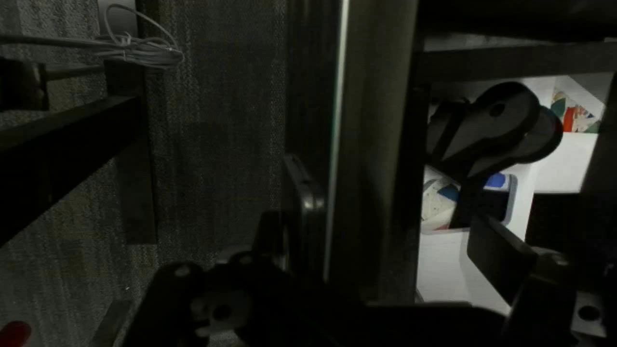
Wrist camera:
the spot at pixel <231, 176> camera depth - 34.9 inches
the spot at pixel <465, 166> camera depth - 6.5 inches
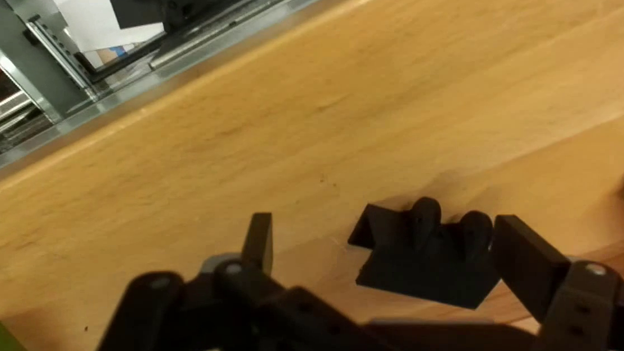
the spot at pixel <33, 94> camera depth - 14.5 inches
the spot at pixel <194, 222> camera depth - 9.3 inches
